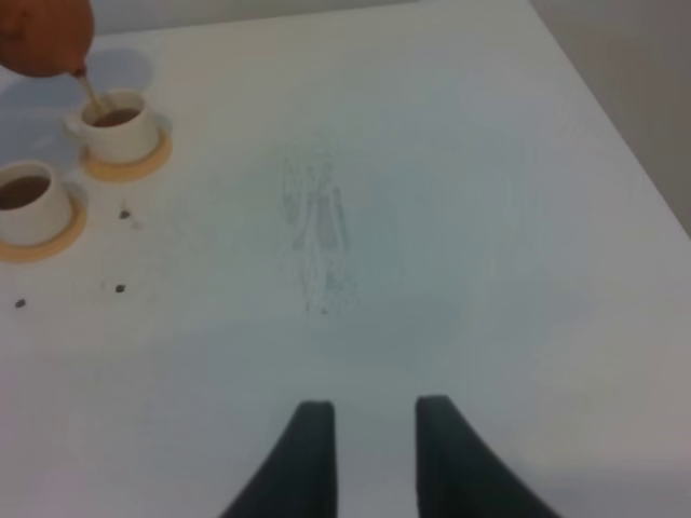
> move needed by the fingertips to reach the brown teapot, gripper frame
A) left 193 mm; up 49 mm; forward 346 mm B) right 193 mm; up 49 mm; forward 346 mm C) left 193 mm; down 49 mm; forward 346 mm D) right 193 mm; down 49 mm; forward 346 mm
A
